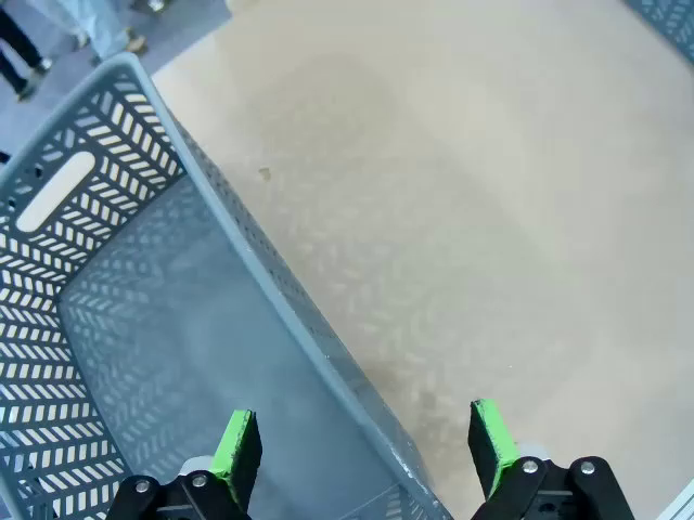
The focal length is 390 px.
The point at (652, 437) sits twenty-one centimetres from the camera.
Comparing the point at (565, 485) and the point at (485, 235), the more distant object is the point at (485, 235).
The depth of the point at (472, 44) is twenty-eight centimetres.
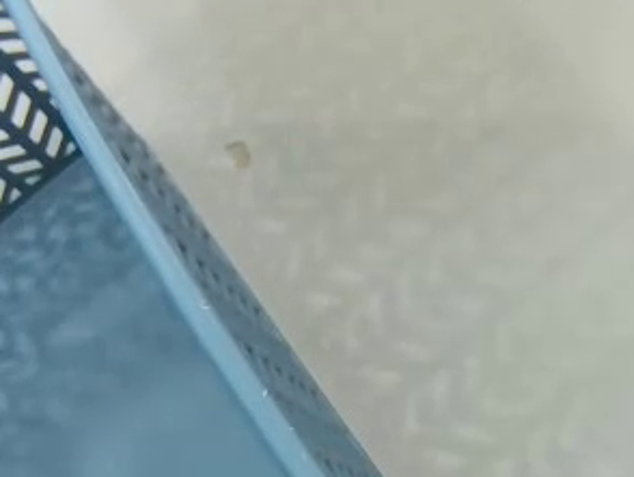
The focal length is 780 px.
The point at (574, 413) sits twenty-three centimetres from the camera.
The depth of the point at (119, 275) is twenty-eight centimetres.
